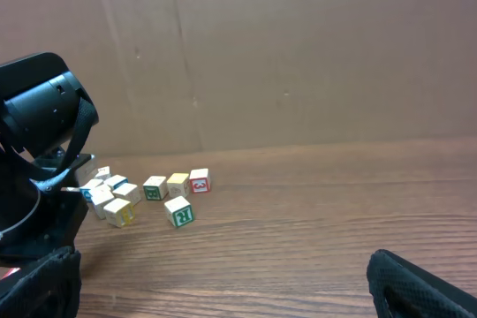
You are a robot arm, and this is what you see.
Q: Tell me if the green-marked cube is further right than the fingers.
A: no
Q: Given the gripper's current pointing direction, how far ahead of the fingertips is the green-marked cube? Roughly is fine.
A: That'd be 27 cm.
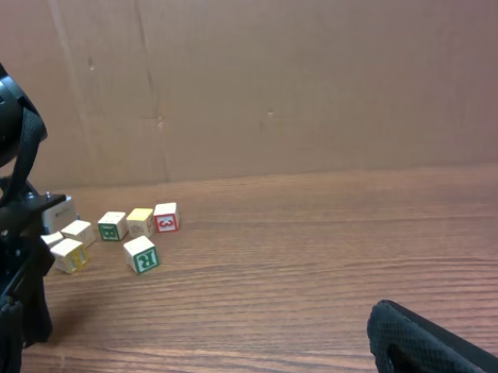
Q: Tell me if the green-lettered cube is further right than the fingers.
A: no
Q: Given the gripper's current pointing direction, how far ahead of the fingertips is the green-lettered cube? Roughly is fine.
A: That'd be 26 cm.
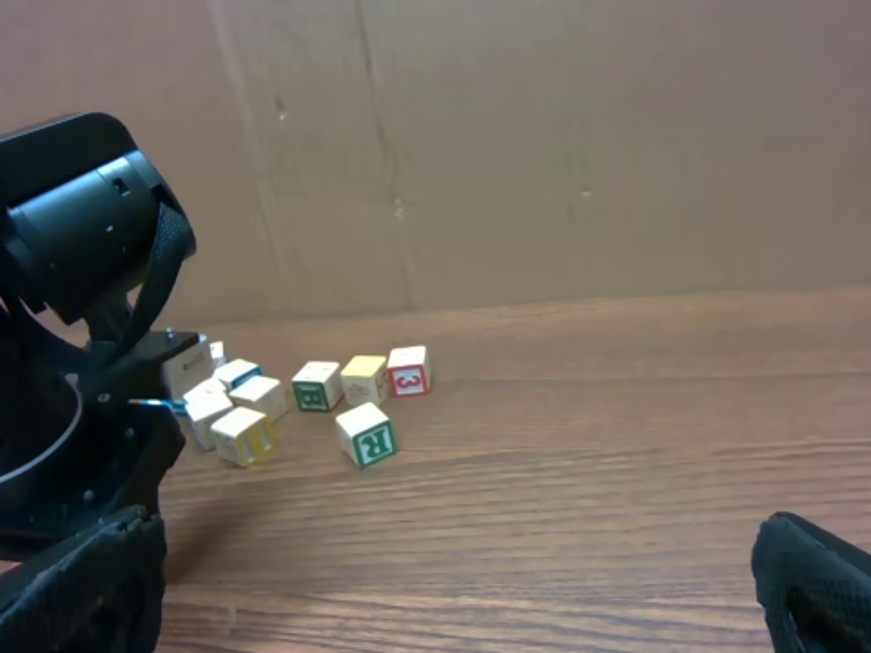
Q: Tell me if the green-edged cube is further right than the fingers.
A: no
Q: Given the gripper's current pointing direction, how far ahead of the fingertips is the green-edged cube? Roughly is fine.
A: That'd be 27 cm.
